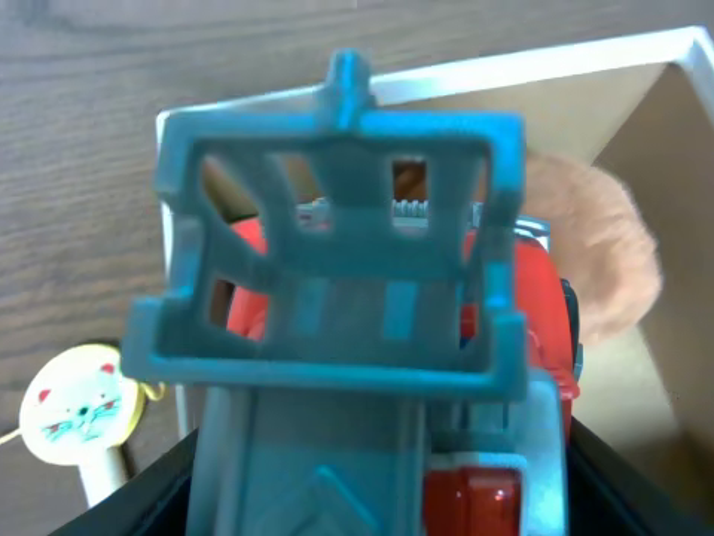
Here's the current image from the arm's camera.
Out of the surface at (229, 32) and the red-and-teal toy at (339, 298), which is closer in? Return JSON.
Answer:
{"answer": "red-and-teal toy at (339, 298)"}
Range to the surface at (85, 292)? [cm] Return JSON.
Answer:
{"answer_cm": 24.3}
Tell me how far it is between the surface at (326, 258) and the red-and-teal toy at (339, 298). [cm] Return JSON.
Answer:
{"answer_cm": 0.6}
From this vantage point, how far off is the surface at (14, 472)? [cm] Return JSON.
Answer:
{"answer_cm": 21.7}
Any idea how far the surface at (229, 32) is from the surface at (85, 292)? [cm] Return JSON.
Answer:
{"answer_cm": 17.3}
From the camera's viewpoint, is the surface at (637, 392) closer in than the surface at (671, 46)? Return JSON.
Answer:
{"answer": false}
